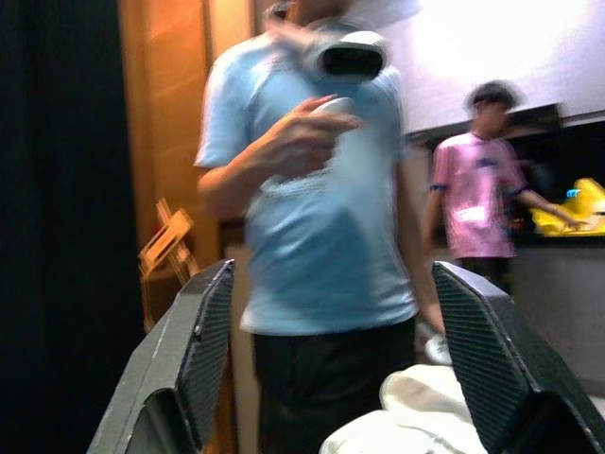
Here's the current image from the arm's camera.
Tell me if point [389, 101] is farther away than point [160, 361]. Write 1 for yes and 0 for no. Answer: 1
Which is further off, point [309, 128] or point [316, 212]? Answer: Point [316, 212], by depth.
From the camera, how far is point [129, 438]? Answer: Point [129, 438] sits about 6 centimeters away.
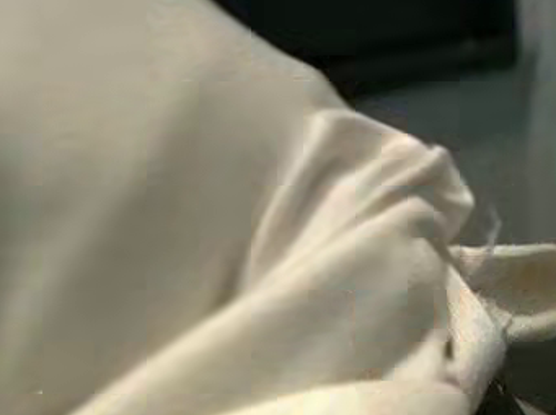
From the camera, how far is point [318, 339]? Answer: Point [318, 339] sits about 7 centimeters away.
